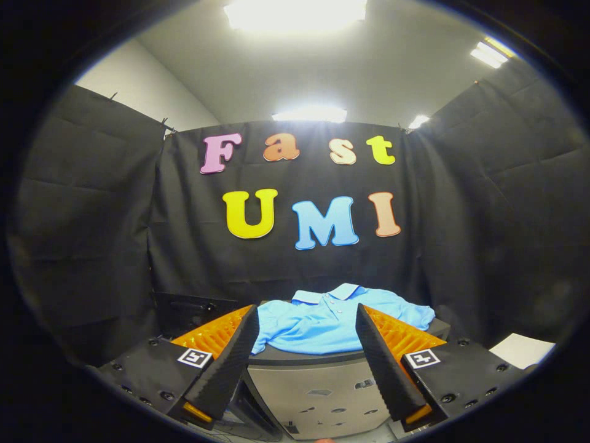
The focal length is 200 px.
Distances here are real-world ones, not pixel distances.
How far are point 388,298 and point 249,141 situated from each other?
49.73 inches

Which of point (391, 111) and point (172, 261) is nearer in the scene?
point (172, 261)

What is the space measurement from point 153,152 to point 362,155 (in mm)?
1400

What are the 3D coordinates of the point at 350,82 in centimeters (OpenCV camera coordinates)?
(62.8, -203.6, 188.7)

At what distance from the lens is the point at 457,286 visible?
64.7 centimetres

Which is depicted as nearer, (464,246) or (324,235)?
(464,246)

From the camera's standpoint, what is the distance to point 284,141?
1219mm

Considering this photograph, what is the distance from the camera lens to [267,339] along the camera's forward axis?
11.32 inches

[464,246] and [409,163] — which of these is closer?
[464,246]

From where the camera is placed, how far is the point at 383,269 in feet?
3.261

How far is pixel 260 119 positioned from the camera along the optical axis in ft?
9.084

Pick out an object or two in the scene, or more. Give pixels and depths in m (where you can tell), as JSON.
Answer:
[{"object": "grey washing machine", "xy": [314, 384]}, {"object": "light blue polo shirt", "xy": [327, 320], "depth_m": 0.330}]

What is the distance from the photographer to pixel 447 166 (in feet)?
2.475

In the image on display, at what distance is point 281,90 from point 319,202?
215.1 cm

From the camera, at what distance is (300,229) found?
1100 millimetres

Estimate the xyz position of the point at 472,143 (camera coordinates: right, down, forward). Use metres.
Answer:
(0.764, -0.414, 0.552)

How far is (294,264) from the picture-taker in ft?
3.502

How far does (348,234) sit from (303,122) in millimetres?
929
